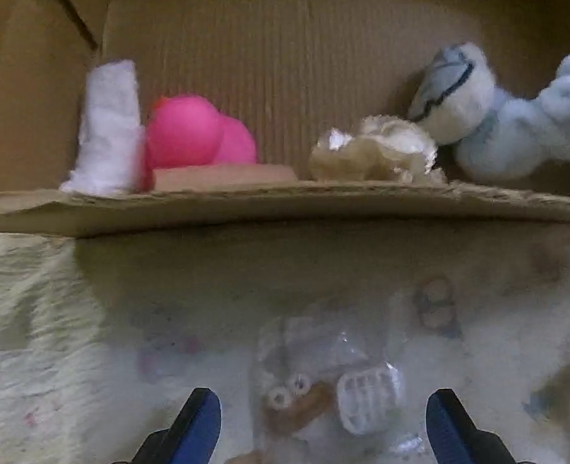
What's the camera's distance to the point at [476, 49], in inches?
6.1 inches, roughly.

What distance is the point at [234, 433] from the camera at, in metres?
0.122 metres, roughly.

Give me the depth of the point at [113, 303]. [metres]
I'd say 0.130 metres.

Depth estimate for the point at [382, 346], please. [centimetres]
It's about 13.9 centimetres away.

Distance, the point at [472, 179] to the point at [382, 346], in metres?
That's roughly 0.082 metres.

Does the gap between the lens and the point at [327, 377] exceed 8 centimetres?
yes

